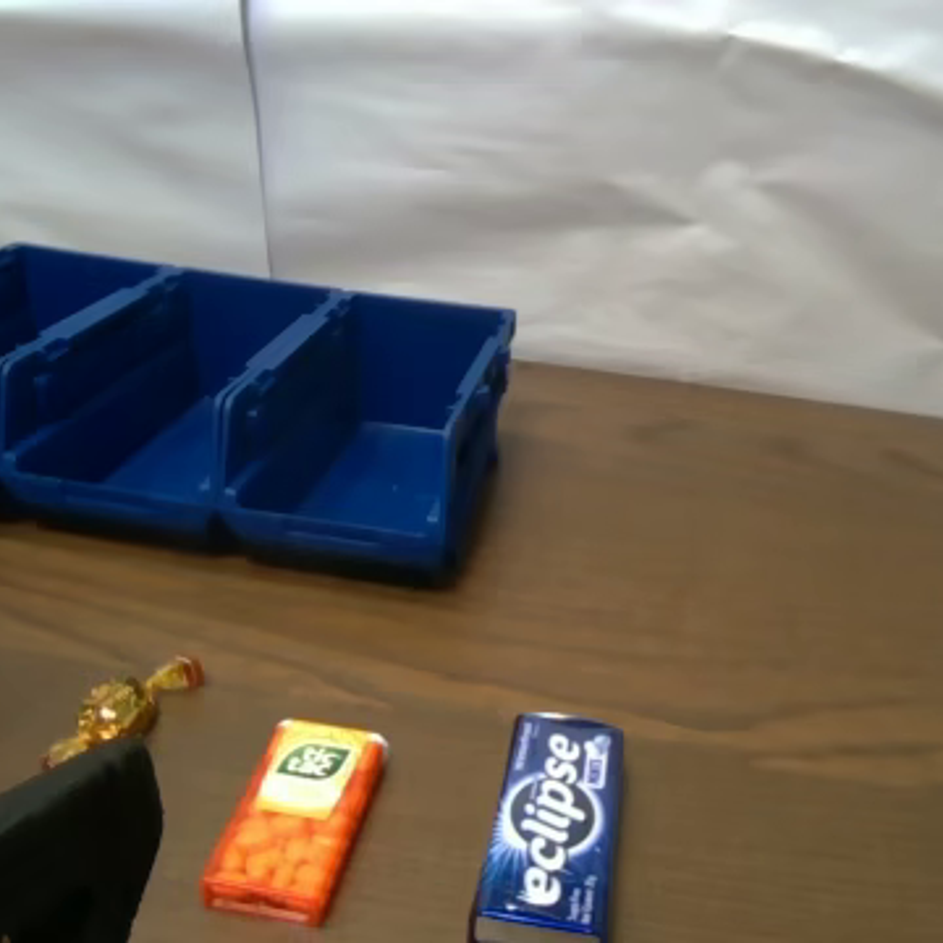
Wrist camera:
[request] To push the blue tray at pixel 166,407 off the farther of the photo's left and right edges, which side of it do I poke, right or left? Format: JSON
[reply] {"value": "left"}
[request] If you subtract the horizontal image position of the orange pack at pixel 286,839 from that of the blue pack at pixel 543,889, measured from the left edge, is the result positive? Format: JSON
[reply] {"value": "yes"}
[request] If the wrist turned the camera toward the orange pack at pixel 286,839, would it be turning left or right? Format: JSON
[reply] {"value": "left"}
[request] Pushing the blue tray at pixel 166,407 from its left side in the image, would it travel toward the edge or the middle of the photo? Format: JSON
[reply] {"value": "the middle"}
